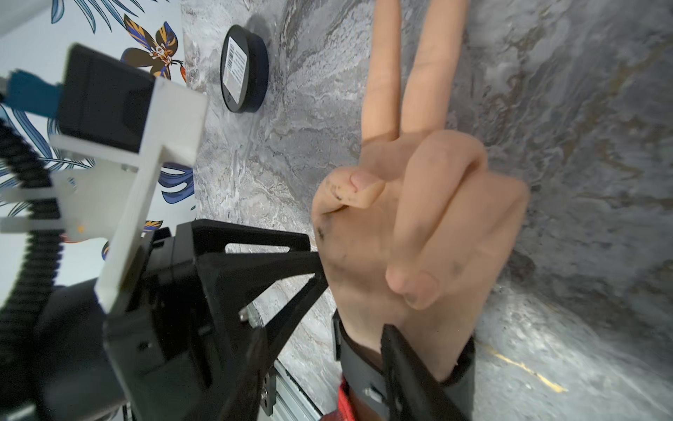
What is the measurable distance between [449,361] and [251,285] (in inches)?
3.70

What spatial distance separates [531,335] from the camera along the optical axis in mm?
108

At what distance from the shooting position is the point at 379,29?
0.121 m

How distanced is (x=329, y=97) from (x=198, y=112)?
104 millimetres

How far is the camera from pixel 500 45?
0.107 metres

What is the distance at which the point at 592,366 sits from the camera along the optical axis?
95mm

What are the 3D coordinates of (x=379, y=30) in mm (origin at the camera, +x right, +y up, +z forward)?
(27, 84, 121)

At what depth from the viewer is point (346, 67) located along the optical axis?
0.567 ft

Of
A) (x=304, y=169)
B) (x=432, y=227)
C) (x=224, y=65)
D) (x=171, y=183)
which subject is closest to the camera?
(x=432, y=227)

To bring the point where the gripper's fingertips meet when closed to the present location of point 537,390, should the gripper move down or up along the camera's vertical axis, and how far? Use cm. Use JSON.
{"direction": "down", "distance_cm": 2.8}

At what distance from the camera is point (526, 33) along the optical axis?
10.0cm

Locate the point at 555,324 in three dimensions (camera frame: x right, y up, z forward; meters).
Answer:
(0.099, -0.048, 0.102)

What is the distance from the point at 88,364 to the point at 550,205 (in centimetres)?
20.5

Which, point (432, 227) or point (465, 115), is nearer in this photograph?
point (432, 227)

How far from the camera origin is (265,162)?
27.0 centimetres

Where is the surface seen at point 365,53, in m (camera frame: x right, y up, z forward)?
(0.027, 0.096, 0.159)

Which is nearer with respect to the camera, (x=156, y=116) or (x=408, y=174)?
(x=408, y=174)

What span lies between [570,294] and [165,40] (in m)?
0.697

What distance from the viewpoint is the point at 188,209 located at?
59.3 cm

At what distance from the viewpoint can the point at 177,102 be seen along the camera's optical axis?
0.112 meters

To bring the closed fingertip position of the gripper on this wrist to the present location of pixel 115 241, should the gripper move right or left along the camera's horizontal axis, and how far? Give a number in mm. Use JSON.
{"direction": "left", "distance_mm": 88}

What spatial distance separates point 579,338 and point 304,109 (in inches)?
8.46

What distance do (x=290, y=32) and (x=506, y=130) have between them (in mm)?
197

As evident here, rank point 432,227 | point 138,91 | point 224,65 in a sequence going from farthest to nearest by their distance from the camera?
point 224,65 → point 138,91 → point 432,227

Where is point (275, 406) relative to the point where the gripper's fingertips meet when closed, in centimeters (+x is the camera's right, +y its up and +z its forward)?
(-6.6, -19.1, 20.9)

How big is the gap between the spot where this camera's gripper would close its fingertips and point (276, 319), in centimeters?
4.5

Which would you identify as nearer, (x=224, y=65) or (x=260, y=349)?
(x=260, y=349)
